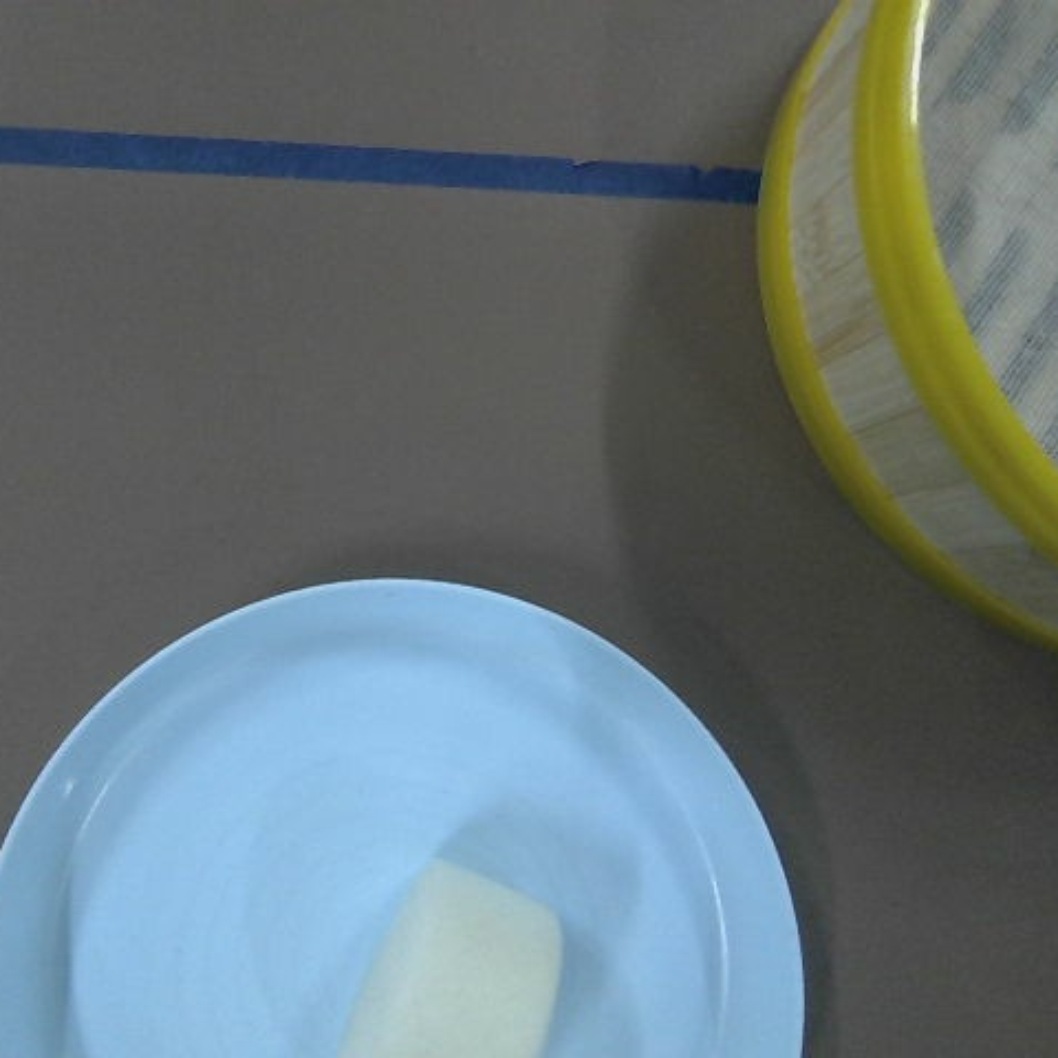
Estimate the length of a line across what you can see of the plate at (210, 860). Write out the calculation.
Real span ~ 16.6 cm
Edges: (16, 818), (761, 818)
Span in the image = 761 - 16 = 745 px
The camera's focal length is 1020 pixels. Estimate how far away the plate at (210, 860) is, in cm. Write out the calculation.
Depth = focal length * real span / span in the image = 1020 * 16.6 / 745 = 22.7 cm
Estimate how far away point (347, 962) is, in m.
0.24
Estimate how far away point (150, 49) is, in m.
0.27
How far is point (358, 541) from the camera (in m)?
0.26
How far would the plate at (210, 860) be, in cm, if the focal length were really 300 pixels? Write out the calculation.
Depth = focal length * real span / span in the image = 300 * 16.6 / 745 = 6.7 cm
